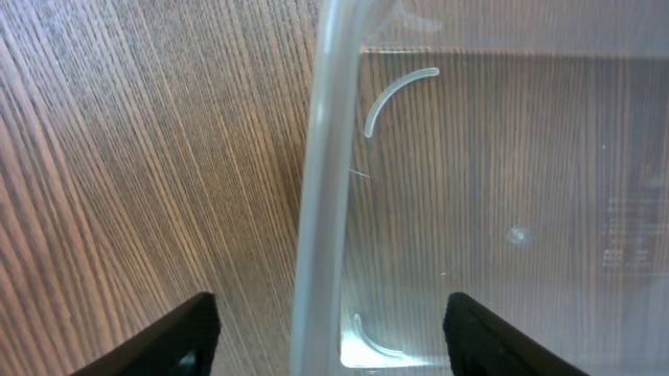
Would you say the spot at pixel (191,33) sits under 200 mm away from the camera? Yes or no? yes
Does the gap between the lens and the spot at pixel (169,255) exceed 400 mm? Yes or no? no
For this image, determine the depth of the spot at pixel (644,273). 174 mm
Depth reading at the spot at pixel (186,143)? 140 mm
How far apart are the spot at pixel (644,273) and the spot at pixel (205,73) in real space, point to point? 233 mm
How long would a straight line from the spot at pixel (186,143) to the spot at pixel (379,195) be? 85 mm
How far is the spot at pixel (205,73) from where the picture was taken? 133 mm
